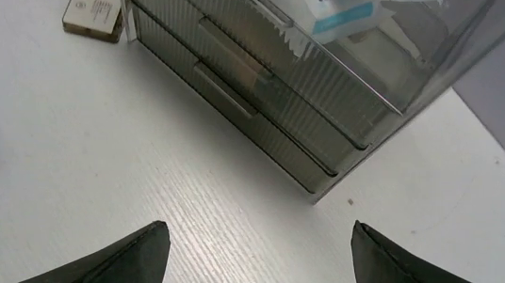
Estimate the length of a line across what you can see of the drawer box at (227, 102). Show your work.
Real size ≈ 24.2 cm
Edges: (134, 22), (326, 187)
Apparent size = √((326 - 134)² + (187 - 22)²) = 253 px
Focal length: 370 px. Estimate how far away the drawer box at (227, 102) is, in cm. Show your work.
Depth = focal length · real size / apparent size = 370 · 24.2 / 253 = 35.4 cm
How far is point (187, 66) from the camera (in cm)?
34.8
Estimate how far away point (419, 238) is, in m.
0.380
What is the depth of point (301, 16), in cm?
23.2
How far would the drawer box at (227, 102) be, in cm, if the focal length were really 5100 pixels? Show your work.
Depth = focal length · real size / apparent size = 5100 · 24.2 / 253 = 487.8 cm
